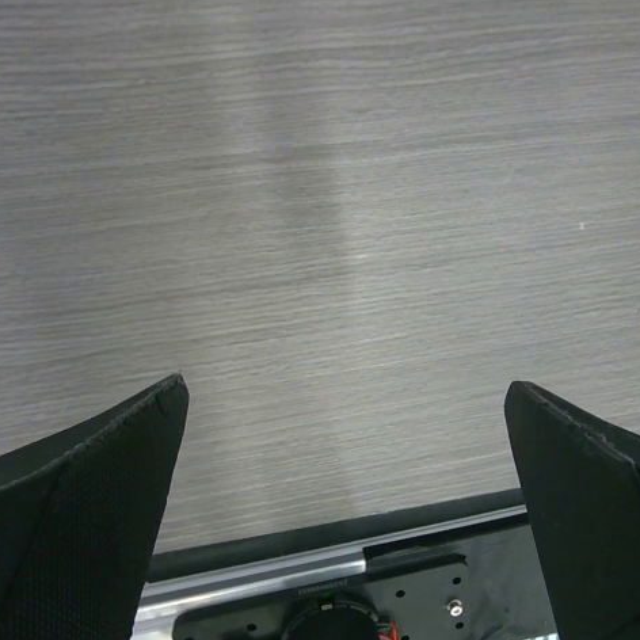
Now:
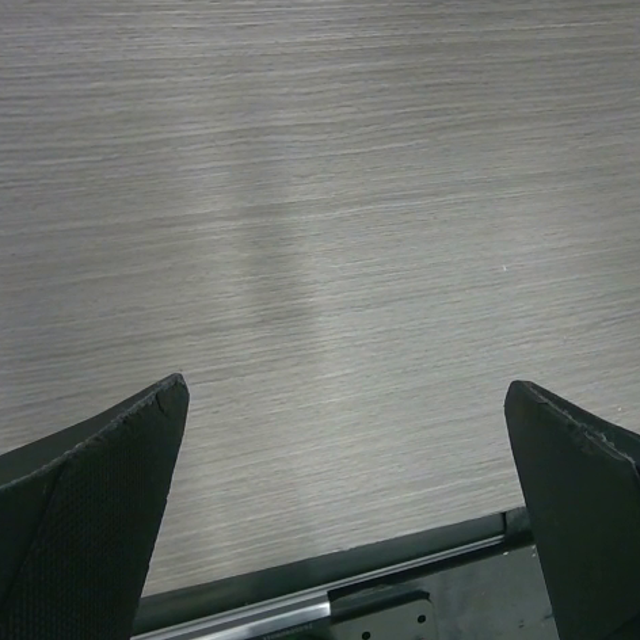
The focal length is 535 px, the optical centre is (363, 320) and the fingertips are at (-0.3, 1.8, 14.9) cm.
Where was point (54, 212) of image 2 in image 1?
[75, 148]
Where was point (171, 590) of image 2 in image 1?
[208, 544]
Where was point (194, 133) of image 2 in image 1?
[233, 56]
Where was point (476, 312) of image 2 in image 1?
[544, 275]
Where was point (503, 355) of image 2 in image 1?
[568, 323]
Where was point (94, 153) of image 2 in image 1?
[117, 78]
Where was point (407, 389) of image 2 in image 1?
[461, 356]
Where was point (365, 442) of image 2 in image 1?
[411, 409]
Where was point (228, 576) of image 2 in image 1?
[264, 533]
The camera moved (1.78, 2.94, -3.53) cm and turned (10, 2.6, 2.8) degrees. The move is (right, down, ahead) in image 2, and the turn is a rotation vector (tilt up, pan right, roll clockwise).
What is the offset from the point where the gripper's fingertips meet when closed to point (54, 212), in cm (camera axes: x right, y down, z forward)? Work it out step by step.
Match in image 1: (75, 148)
Lens distortion: small
With the camera's turn undone = (75, 148) rotated by (-10, -2.6, -2.8) degrees = (49, 258)
Disparity in y = 258 - 212 = 46 px
Pixels from centre = 258 - 320 = -62 px
Depth = (focal length · move down - pixels from centre · move ahead) / disparity = (535 · 2.94 - (-62) · (-3.53)) / 46 = (1572.9 - 218.86) / 46 = 1354.04 / 46 = 29.4 cm
Right of the camera ≈ -17.2 cm
Down from the camera ≈ -6.0 cm
Offset = (right, down, depth) - fingertips = (-17.2, -6.0, 29.4) - (-0.3, 1.8, 14.9) = (-16.9, -7.8, 14.5) cm
Between the fingers? no
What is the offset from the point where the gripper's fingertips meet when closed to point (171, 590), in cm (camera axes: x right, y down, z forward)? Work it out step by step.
Match in image 1: (208, 544)
Lens distortion: small
With the camera's turn undone = (208, 544) rotated by (-10, -2.6, -2.8) degrees = (179, 677)
Disparity in y = 677 - 590 = 87 px
Pixels from centre = 677 - 320 = 357 px
Depth = (focal length · move down - pixels from centre · move ahead) / disparity = (535 · 2.94 - 357 · (-3.53)) / 87 = (1572.9 - (-1260.21)) / 87 = 2833.11 / 87 = 32.6 cm
Right of the camera ≈ -11.8 cm
Down from the camera ≈ 16.7 cm
Offset = (right, down, depth) - fingertips = (-11.8, 16.7, 32.6) - (-0.3, 1.8, 14.9) = (-11.5, 14.9, 17.7) cm
Between the fingers? no
